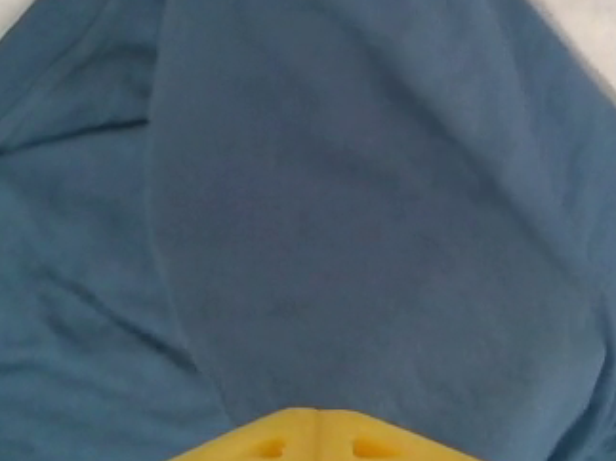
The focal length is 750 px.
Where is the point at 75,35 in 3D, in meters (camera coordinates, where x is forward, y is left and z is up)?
(0.236, 0.075, 0.063)

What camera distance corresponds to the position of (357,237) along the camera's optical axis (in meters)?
0.26

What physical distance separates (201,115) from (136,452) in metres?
0.12

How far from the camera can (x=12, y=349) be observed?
251 millimetres

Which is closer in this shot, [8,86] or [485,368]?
[8,86]

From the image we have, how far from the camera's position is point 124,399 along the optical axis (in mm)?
263

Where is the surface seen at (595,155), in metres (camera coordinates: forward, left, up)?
(0.278, -0.108, 0.028)

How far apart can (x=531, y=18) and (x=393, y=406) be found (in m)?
0.15

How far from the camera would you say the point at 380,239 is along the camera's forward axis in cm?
26.1

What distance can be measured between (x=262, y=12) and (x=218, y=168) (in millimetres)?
53

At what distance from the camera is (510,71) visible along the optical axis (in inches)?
10.09

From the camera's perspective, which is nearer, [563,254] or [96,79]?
[96,79]

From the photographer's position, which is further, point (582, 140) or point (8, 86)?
point (582, 140)

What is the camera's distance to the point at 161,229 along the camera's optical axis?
9.93 inches

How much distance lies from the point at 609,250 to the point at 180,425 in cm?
17.0

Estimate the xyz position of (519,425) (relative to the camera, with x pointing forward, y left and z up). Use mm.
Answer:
(276, -76, -70)

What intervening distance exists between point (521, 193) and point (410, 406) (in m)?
0.09

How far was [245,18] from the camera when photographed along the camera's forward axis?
0.24 m

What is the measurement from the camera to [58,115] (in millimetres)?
240

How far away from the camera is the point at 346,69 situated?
244mm

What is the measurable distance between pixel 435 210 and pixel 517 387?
71 millimetres
